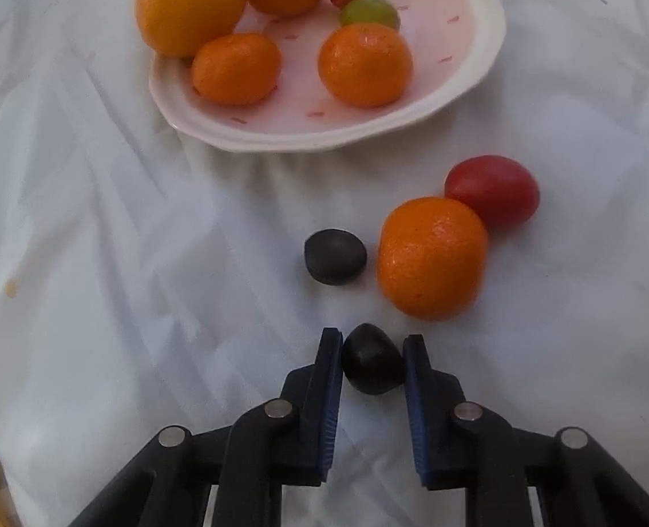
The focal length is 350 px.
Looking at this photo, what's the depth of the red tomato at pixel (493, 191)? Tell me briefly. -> I'd say 4.6 in.
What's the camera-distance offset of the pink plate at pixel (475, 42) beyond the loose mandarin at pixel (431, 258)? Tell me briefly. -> By about 1.2 in.
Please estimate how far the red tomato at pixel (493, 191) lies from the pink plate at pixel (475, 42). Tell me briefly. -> Best guess: 3.4 in.
